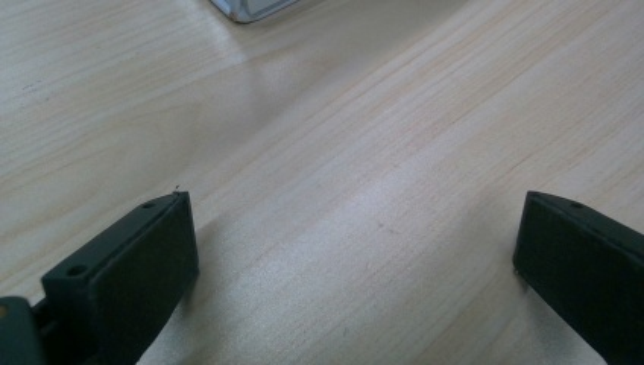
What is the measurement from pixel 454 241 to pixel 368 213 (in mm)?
34

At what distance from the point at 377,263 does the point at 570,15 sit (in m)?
0.17

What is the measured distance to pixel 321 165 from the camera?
0.448 feet

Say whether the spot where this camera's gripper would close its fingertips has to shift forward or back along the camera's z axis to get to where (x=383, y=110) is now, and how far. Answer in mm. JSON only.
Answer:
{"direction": "forward", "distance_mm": 35}

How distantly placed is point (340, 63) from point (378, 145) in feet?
0.16

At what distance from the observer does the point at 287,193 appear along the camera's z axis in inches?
5.16

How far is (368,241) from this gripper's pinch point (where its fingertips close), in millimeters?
19

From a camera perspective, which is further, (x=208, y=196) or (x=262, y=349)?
(x=208, y=196)

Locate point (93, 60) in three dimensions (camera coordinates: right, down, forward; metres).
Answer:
(-0.112, -0.060, 0.159)

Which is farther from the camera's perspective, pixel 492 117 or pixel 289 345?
pixel 492 117

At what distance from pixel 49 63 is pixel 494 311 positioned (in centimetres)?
22.2

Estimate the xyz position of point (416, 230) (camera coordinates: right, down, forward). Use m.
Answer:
(0.036, 0.018, 0.126)

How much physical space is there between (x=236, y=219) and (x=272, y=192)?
0.02 meters

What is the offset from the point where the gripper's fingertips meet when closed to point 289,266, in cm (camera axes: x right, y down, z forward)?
(-2.1, 2.3, 0.6)

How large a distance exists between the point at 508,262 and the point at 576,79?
10.2 cm

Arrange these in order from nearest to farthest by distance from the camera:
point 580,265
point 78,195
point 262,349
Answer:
1. point 580,265
2. point 262,349
3. point 78,195

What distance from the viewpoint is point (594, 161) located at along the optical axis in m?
0.14

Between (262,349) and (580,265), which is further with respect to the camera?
(262,349)

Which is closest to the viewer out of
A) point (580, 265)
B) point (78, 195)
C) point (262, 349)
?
point (580, 265)

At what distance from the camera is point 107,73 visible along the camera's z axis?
156mm

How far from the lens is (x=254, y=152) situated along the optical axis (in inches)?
5.45

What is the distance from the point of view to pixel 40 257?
0.393 feet

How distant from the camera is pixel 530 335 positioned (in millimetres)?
111

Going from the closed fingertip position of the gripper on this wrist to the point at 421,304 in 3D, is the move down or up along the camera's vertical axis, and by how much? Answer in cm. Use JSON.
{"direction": "down", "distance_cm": 3.5}

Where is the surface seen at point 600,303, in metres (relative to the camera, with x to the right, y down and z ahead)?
(0.059, 0.026, 0.070)

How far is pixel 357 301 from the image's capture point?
115 mm

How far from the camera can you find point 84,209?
12.8 cm
